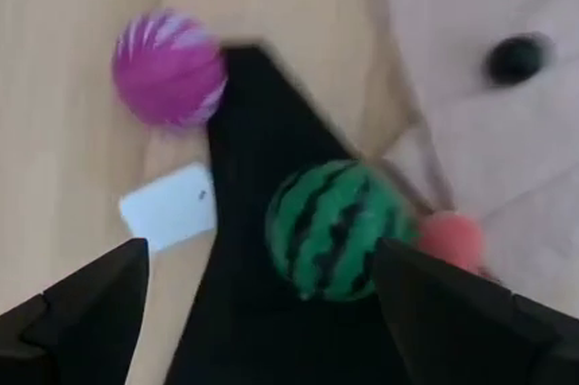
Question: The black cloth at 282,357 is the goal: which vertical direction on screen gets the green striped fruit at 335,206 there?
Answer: down

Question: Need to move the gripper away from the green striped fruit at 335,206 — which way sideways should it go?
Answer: left

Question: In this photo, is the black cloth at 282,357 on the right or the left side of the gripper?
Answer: right

